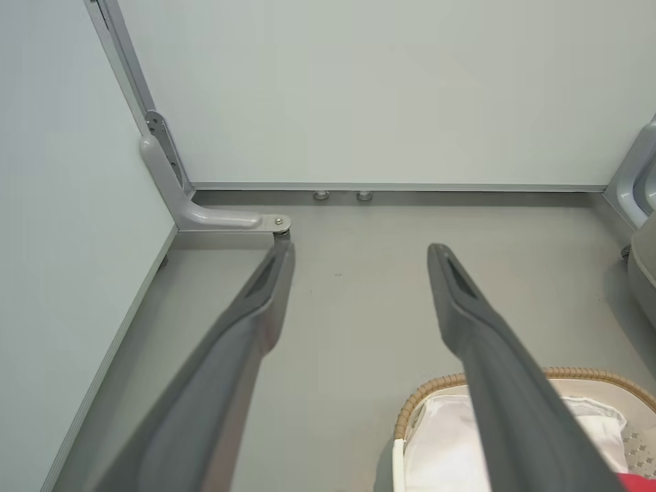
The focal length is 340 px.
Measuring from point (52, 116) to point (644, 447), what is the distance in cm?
72.6

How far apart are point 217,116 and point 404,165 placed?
0.375 metres

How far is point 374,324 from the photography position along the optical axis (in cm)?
54.7

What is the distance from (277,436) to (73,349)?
26.3 centimetres

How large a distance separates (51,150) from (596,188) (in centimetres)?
99.0

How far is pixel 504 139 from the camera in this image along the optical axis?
64.8 cm

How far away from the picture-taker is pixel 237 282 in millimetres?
611

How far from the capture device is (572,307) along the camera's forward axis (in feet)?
1.851

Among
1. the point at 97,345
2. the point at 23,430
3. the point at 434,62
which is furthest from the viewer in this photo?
the point at 434,62

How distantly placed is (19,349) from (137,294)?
17.7cm

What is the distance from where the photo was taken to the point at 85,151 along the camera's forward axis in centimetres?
40.5

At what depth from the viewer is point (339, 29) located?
1.745ft

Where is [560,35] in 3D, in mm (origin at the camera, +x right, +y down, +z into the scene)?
(395, -359, 519)

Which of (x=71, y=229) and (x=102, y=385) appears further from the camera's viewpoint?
(x=102, y=385)

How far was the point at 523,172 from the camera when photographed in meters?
0.699

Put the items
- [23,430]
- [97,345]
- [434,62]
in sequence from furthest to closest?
[434,62] → [97,345] → [23,430]

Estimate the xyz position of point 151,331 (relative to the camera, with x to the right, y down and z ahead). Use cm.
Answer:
(-27.8, 13.6, 55.0)

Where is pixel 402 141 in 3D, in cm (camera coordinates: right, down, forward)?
(14.9, -20.7, 65.6)

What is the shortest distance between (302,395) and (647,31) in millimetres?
814

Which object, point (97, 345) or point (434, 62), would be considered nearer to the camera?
point (97, 345)

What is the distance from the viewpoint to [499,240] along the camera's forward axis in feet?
2.210

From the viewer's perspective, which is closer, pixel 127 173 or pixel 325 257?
pixel 127 173

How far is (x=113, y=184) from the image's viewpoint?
454 mm
